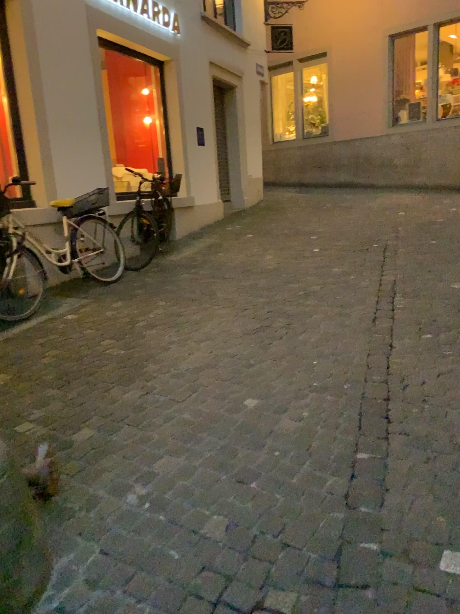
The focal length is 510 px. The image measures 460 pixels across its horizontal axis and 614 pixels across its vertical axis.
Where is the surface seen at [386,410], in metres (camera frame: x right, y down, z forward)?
(0.80, 0.56, 2.59)

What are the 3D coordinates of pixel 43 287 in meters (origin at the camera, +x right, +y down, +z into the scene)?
(-1.75, -0.12, 4.78)

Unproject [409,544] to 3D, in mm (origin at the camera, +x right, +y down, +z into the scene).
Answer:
(618, 834, 1737)

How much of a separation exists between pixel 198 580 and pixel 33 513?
588mm

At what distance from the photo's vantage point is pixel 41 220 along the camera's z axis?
15.4 feet

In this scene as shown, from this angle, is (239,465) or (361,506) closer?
(361,506)

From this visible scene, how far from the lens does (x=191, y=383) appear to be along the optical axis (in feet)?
9.80

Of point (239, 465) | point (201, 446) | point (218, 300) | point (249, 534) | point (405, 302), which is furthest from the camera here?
point (218, 300)

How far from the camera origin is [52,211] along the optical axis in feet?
16.0

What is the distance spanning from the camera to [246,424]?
254 cm

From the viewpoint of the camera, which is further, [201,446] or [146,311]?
[146,311]

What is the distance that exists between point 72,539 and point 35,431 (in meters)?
0.81

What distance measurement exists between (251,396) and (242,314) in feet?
4.40

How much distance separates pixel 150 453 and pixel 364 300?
8.32ft

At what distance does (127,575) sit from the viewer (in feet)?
5.58

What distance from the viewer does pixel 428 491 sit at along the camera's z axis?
77.8 inches

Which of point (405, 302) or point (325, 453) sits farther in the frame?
point (405, 302)

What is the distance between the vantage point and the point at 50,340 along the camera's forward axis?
3.69m

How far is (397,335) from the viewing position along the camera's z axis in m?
3.47

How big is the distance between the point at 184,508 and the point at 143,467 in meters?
0.33

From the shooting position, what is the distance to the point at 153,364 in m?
3.27

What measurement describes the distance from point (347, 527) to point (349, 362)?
1411mm

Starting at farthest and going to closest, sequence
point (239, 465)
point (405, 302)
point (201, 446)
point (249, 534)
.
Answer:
point (405, 302) → point (201, 446) → point (239, 465) → point (249, 534)
